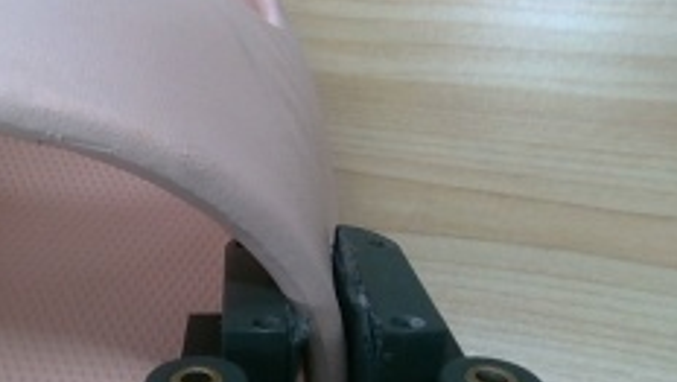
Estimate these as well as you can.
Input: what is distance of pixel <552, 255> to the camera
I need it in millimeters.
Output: It's 158 mm away.
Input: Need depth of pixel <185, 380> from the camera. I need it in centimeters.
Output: That's 6.9 cm.
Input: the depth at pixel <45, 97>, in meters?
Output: Approximately 0.070 m.
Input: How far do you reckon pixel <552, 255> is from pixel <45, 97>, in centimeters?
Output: ~12.5 cm
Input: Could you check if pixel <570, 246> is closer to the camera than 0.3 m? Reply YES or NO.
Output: YES
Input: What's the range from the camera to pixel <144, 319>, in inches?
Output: Maybe 6.3 in.
